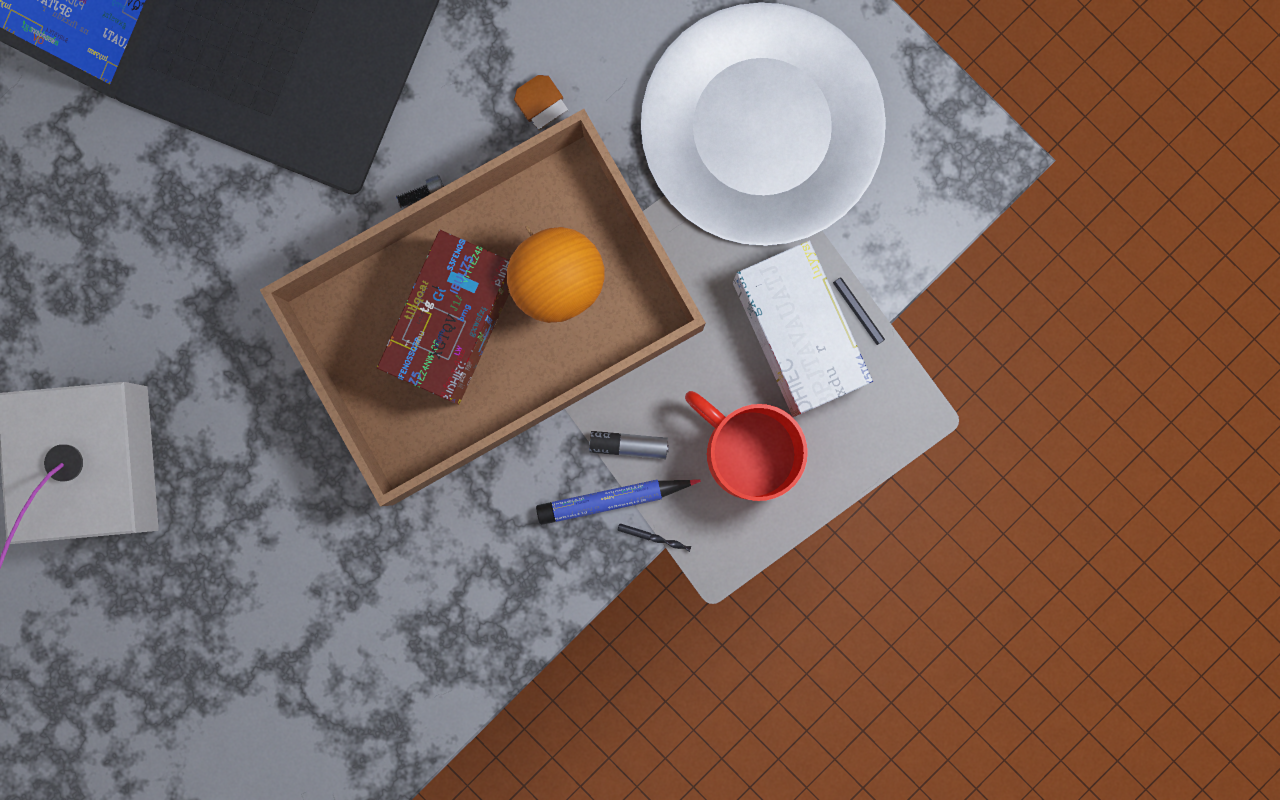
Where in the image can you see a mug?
[753,449]

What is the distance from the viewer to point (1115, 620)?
8.070 ft

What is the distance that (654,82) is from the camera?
152.7 cm

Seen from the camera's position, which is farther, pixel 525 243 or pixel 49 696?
pixel 49 696

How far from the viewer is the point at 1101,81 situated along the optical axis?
8.184ft

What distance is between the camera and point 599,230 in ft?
5.032

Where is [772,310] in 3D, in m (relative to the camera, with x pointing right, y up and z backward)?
(0.107, 0.072, -1.458)

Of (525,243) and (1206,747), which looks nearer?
(525,243)

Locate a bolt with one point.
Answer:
(421, 192)

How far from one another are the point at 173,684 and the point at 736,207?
2.035ft

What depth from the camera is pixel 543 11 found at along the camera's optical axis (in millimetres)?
1547

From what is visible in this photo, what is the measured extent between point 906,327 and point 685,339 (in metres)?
1.016

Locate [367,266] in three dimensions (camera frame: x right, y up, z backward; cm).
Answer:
(-23.1, 11.3, -153.3)

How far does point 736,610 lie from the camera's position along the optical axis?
8.075 ft

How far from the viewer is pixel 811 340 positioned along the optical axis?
1.457 metres

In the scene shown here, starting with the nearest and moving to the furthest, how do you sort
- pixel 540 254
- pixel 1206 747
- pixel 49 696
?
pixel 540 254
pixel 49 696
pixel 1206 747

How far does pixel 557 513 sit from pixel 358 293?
25.2cm

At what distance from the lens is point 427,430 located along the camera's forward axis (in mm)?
1526

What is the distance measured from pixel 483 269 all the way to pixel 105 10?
1.266ft
